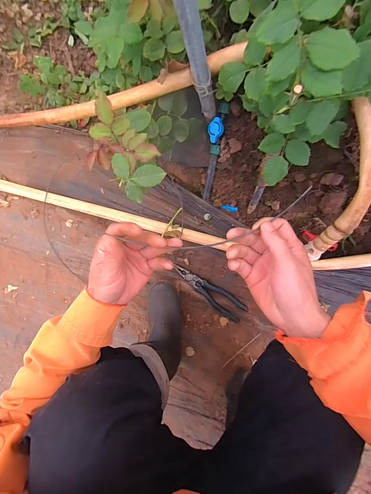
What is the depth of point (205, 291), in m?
0.61
